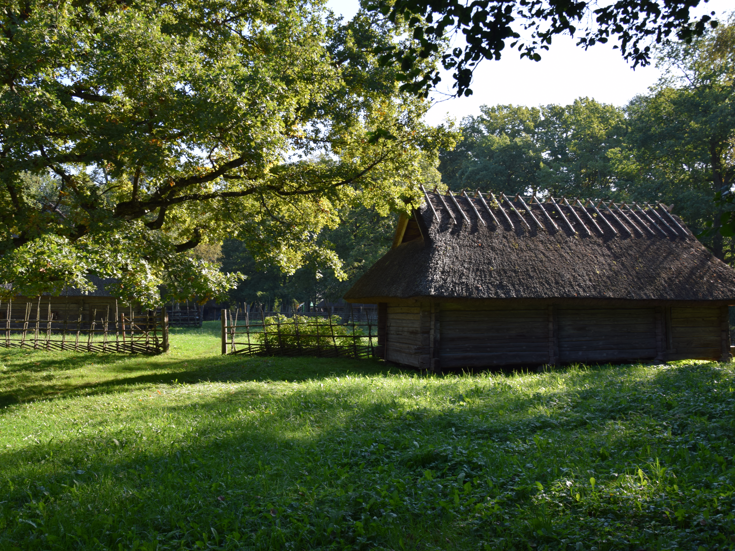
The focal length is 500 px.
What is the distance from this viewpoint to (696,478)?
13.7 feet

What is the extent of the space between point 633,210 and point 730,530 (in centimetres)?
1805

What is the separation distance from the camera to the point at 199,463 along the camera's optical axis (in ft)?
17.2

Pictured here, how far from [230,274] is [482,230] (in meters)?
7.78

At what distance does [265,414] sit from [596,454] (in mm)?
4541

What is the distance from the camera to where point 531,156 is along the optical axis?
3854cm

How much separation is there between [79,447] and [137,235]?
6.48 m

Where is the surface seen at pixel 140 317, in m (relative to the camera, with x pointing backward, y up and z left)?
(-19.95, -1.68, 9.11)

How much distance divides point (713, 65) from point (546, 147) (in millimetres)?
16295

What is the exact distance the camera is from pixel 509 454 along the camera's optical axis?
16.6ft

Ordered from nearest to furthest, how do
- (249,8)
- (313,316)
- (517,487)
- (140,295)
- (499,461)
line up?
(517,487) → (499,461) → (140,295) → (249,8) → (313,316)

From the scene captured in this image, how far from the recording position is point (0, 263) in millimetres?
8831

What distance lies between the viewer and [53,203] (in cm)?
1442

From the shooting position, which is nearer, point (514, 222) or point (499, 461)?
point (499, 461)

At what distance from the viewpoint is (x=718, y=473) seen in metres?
4.31

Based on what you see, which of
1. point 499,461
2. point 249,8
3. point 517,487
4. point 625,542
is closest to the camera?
point 625,542

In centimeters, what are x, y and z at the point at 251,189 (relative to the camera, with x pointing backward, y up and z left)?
(-1353, 234, 316)

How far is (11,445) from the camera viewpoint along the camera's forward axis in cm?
651

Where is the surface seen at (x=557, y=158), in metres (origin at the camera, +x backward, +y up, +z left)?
(-40.99, 9.65, -15.59)

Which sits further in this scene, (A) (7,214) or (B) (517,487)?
(A) (7,214)

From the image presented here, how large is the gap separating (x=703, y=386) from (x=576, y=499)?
5.36 m

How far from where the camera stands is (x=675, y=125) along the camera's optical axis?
26.8 m

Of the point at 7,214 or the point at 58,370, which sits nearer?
the point at 7,214
